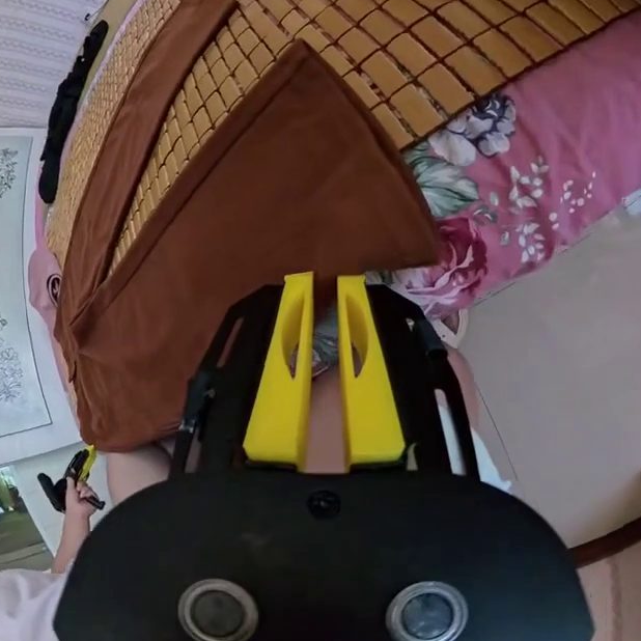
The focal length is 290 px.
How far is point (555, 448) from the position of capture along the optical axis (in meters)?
0.560

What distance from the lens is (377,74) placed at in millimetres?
147

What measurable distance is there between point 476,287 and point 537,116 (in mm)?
115

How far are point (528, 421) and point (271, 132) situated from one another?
780mm

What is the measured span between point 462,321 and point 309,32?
0.597m

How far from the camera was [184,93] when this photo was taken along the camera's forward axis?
259mm

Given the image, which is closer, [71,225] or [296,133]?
[296,133]

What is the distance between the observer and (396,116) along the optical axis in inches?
5.90

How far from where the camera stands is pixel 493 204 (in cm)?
14.0

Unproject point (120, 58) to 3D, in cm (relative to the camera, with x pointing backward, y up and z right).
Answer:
(-38.5, 57.3, -47.4)

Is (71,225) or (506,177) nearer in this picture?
(506,177)

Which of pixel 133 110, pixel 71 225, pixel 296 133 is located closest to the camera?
pixel 296 133

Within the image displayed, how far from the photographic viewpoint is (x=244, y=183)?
21.1cm

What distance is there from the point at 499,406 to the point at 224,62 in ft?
2.705

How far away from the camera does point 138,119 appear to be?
31.8cm

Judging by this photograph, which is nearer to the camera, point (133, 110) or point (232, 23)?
point (232, 23)

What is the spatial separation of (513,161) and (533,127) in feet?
0.083

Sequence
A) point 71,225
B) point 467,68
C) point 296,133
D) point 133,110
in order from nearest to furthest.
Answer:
point 467,68 < point 296,133 < point 133,110 < point 71,225

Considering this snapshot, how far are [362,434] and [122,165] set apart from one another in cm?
51.0

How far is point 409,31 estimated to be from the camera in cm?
12.7

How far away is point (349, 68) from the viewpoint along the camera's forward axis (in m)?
0.155

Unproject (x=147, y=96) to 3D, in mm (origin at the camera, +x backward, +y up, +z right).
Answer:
(-298, 317, -262)

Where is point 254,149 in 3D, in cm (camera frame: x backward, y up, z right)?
(-20.2, 13.5, -5.4)
